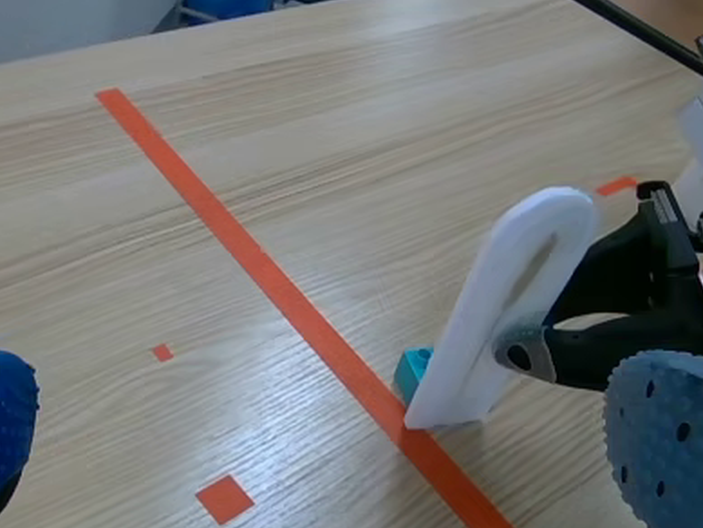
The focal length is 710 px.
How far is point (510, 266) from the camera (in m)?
0.287
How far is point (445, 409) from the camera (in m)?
0.358
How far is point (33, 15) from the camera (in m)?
1.262
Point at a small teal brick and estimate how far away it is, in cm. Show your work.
Pixel: (411, 367)
Edge pixels: (400, 392), (420, 348)
Apparent size = √((420 - 400)² + (392 - 348)²) = 48 px
Actual size ≈ 2.6 cm
Distance = focal length × actual size / apparent size = 710 × 2.6 / 48 = 38.5 cm
